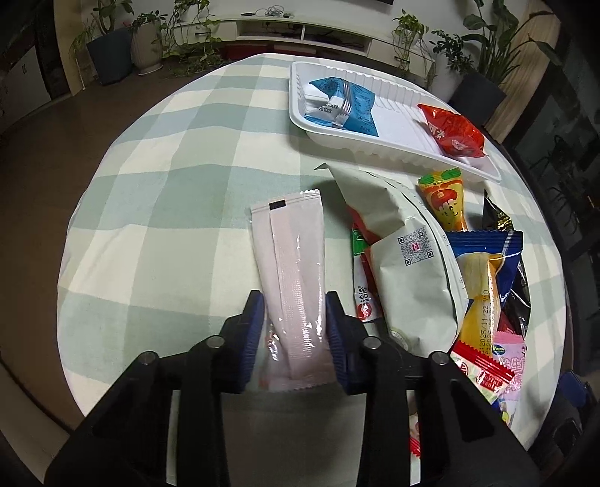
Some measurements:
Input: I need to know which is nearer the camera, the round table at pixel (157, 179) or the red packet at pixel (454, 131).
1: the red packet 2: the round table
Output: 2
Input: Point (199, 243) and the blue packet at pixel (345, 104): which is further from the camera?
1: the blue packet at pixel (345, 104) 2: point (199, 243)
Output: 1
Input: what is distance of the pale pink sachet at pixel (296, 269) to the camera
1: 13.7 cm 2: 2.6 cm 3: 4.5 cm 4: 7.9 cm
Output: 1
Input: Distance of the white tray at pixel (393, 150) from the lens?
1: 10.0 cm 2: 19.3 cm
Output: 2
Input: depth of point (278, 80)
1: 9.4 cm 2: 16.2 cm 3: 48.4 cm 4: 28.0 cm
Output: 4
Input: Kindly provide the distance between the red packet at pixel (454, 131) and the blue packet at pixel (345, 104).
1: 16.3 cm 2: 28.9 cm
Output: 1
